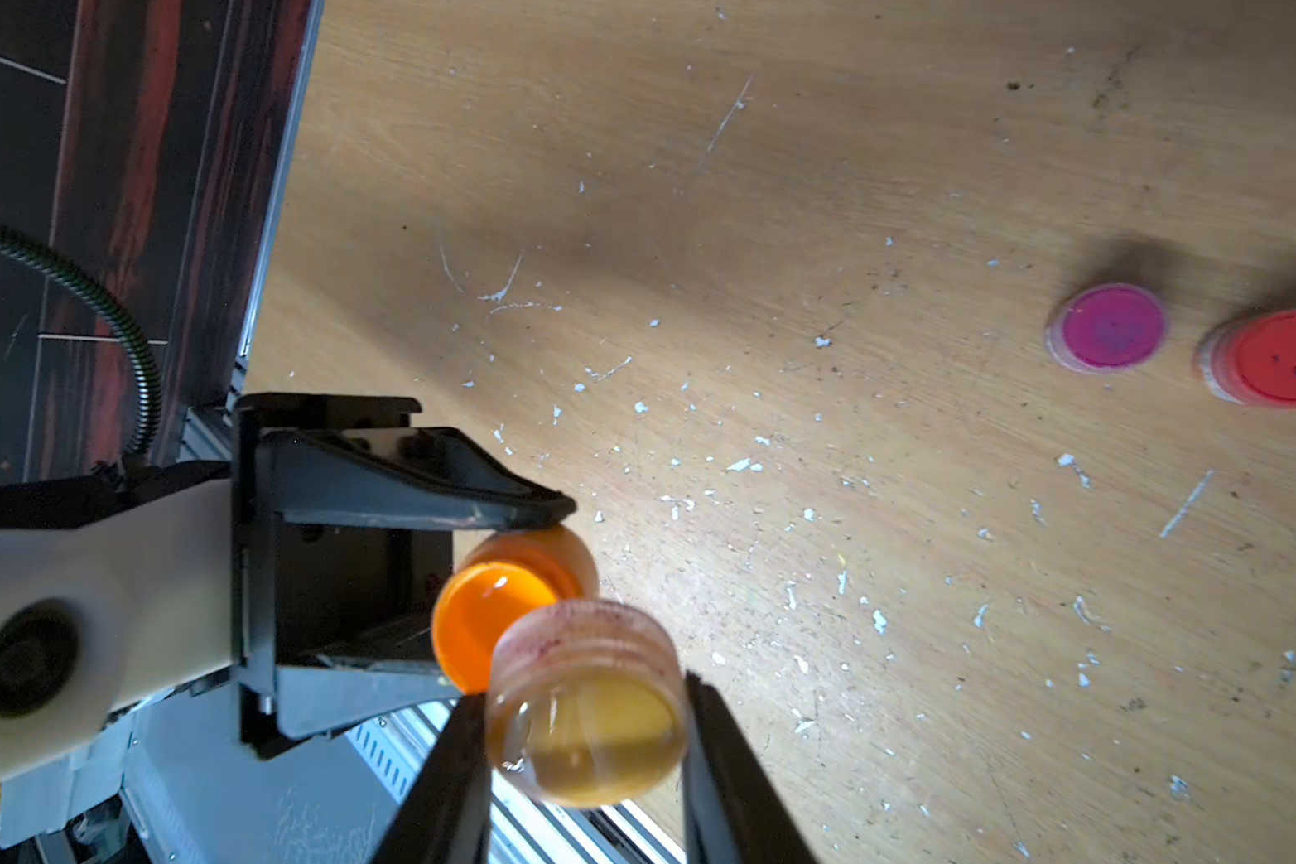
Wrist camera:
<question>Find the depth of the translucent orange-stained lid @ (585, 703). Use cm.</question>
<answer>7.9</answer>
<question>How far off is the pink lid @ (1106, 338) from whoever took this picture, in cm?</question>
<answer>21.9</answer>
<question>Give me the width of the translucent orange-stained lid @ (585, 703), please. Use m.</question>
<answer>0.030</answer>
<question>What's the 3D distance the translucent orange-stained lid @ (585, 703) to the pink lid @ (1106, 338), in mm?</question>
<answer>260</answer>
